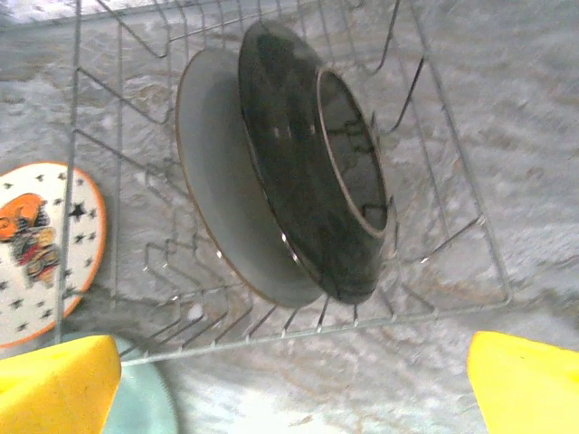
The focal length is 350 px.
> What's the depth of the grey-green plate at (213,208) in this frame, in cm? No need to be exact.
20
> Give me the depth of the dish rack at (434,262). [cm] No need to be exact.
35
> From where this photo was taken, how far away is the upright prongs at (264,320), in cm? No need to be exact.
36
